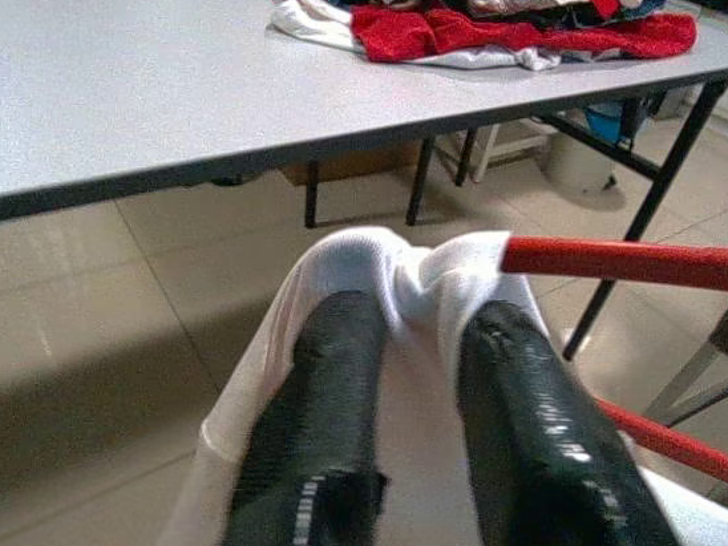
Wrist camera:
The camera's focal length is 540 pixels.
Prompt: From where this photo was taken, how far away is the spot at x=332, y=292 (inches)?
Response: approximately 3.8 in

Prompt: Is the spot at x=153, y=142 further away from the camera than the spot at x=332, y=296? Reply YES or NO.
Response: YES

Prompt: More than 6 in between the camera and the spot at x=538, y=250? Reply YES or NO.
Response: NO

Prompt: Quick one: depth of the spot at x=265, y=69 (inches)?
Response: approximately 17.8 in

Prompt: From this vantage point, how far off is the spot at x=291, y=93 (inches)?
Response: approximately 16.6 in

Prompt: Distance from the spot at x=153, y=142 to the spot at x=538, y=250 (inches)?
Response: approximately 12.3 in

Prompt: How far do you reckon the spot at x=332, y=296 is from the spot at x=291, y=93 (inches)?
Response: approximately 14.2 in

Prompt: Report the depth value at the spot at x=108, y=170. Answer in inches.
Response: approximately 11.9 in

